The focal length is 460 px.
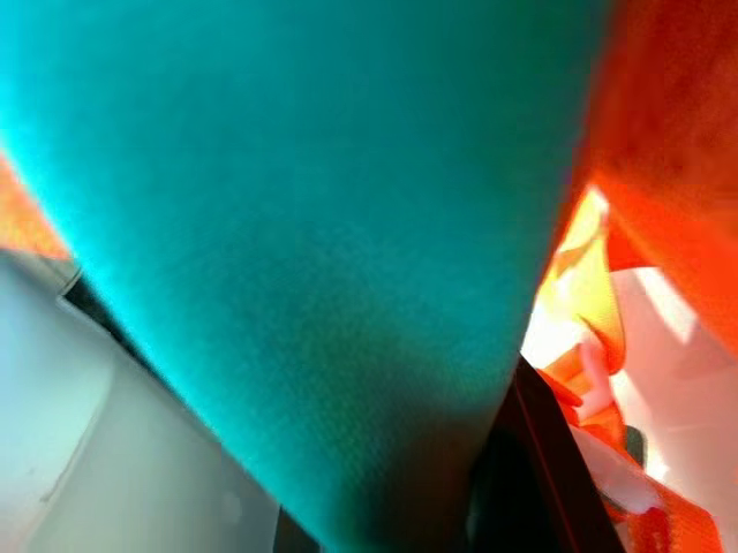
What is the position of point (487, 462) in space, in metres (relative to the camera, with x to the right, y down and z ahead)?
(0.017, 0.026, 0.063)

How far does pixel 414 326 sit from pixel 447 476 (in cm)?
2.3

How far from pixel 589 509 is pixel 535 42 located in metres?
0.06

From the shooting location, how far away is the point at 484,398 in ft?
0.20

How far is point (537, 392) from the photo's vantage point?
0.07 meters

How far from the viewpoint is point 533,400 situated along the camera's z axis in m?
0.07

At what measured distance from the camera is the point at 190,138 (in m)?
0.05

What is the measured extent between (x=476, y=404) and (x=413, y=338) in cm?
1.5

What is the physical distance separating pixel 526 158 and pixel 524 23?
0.01 metres

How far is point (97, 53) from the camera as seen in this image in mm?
42

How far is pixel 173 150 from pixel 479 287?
3.7 cm

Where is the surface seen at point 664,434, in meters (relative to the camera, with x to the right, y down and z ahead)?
(0.140, 0.074, 0.209)

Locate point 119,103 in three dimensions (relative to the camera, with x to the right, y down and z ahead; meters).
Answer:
(-0.024, -0.017, 0.045)

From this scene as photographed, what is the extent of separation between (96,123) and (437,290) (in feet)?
0.13

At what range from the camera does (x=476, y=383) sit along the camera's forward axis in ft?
0.19

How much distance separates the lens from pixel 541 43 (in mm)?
50

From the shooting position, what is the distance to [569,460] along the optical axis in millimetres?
61

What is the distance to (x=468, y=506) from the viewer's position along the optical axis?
0.207 feet
